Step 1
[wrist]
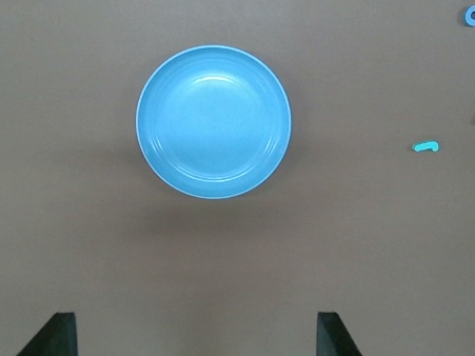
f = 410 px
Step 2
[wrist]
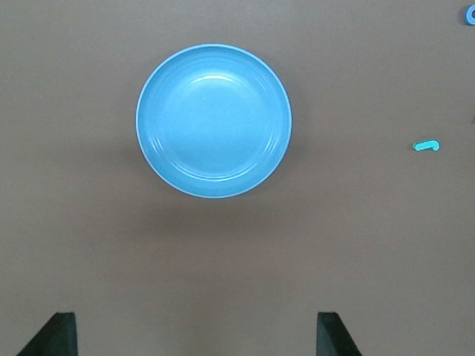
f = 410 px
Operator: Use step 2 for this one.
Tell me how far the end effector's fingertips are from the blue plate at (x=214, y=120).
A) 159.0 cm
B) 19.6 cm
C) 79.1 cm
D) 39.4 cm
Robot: D
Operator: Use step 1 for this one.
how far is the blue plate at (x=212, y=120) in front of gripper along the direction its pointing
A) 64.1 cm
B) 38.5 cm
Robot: B
